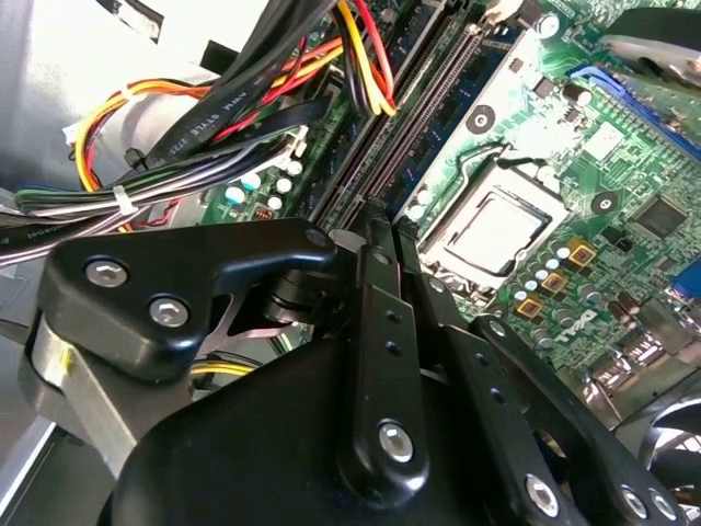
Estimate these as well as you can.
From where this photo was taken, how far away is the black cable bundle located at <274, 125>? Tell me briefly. Maybe 12 cm.
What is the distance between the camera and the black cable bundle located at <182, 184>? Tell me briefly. About 12 cm from the camera.
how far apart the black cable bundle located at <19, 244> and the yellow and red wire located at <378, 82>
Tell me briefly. approx 10 cm
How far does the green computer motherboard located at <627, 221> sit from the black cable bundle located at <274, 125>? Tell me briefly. roughly 17 cm
